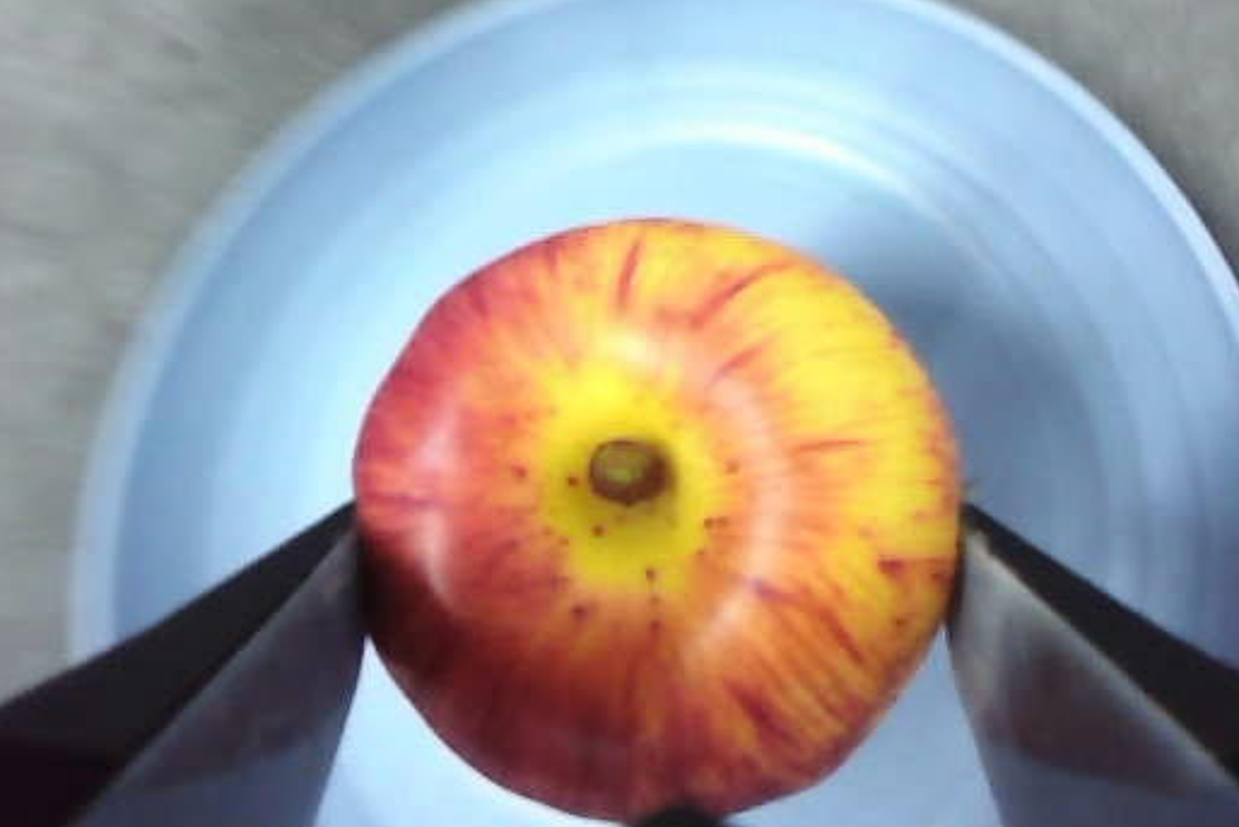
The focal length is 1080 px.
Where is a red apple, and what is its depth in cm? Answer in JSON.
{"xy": [659, 505], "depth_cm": 11.0}
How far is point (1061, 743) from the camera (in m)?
0.100
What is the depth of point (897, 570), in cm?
10.9
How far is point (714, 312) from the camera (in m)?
0.115
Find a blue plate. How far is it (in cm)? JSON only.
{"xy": [1081, 227], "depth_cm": 19.1}
